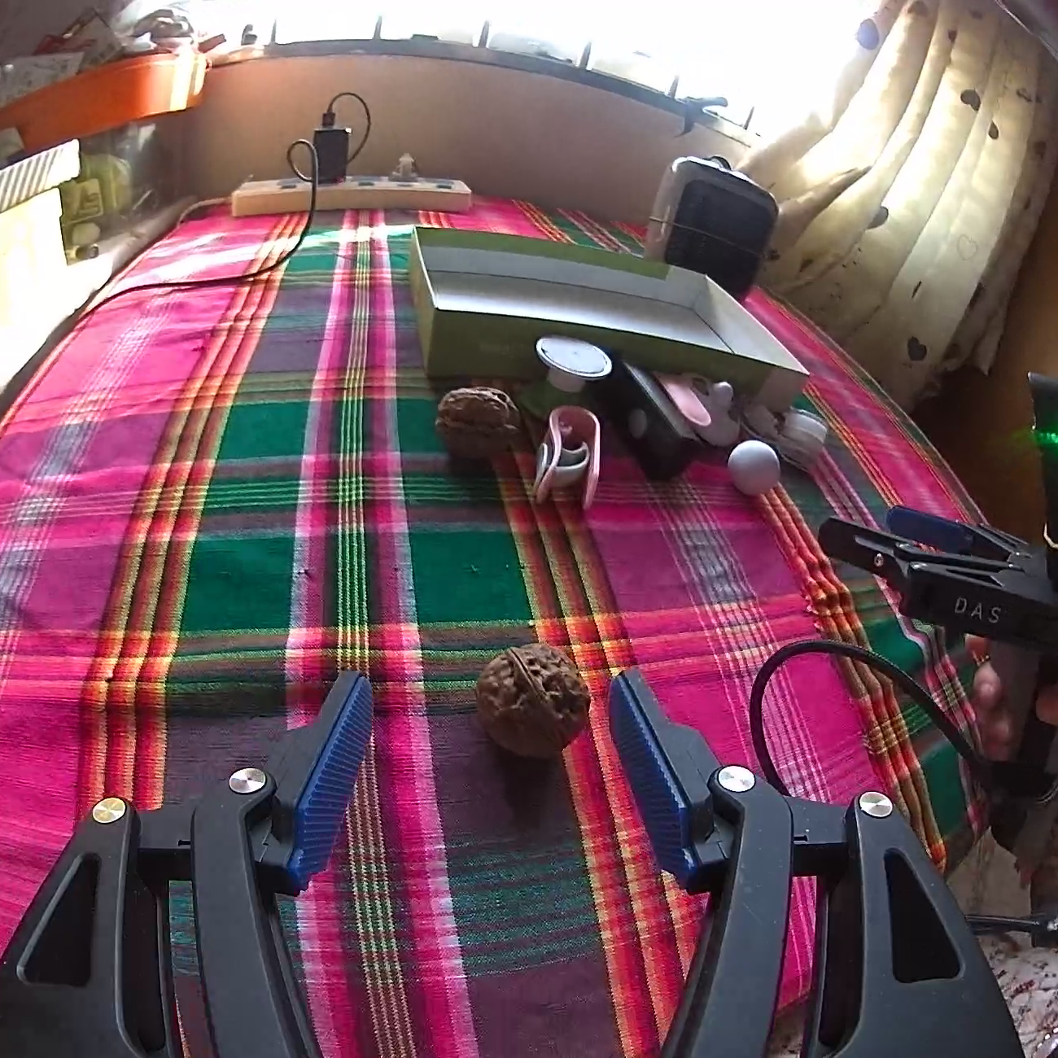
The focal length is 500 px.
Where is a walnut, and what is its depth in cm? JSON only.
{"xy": [531, 696], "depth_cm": 11.8}
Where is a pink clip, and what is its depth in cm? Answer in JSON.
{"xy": [572, 442], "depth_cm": 20.1}
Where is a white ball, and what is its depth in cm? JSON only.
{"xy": [754, 465], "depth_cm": 20.9}
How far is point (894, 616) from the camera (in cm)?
19.3
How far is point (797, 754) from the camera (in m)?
0.14
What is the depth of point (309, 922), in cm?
9.2
